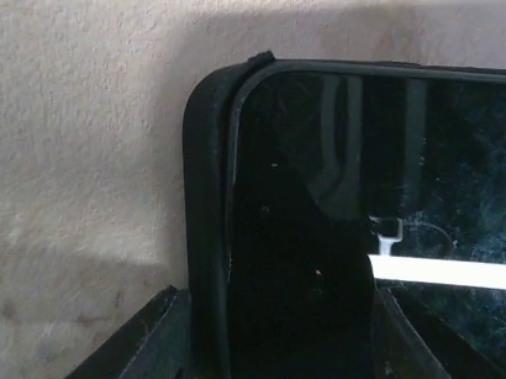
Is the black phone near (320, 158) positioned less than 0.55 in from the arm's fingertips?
nope

